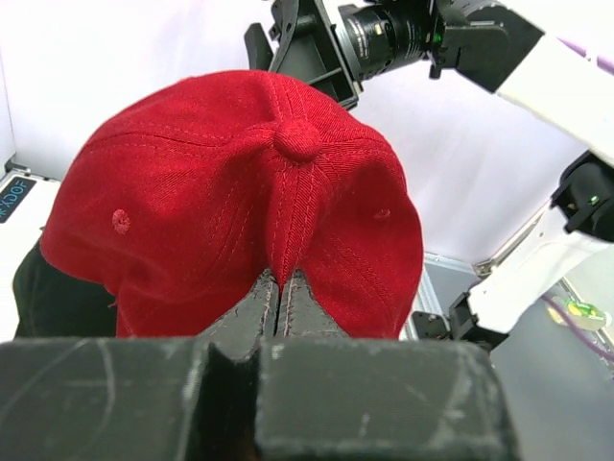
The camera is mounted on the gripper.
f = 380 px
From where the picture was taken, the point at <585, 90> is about 0.332m away.
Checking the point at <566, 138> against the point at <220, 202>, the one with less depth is the point at <220, 202>.
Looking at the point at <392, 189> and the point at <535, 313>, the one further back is the point at <535, 313>.
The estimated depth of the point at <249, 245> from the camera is 0.136m.
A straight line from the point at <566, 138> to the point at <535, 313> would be 0.406m long.
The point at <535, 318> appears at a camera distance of 0.861m.
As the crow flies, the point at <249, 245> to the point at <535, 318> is 0.938m.
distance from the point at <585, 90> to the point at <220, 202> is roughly 0.365m
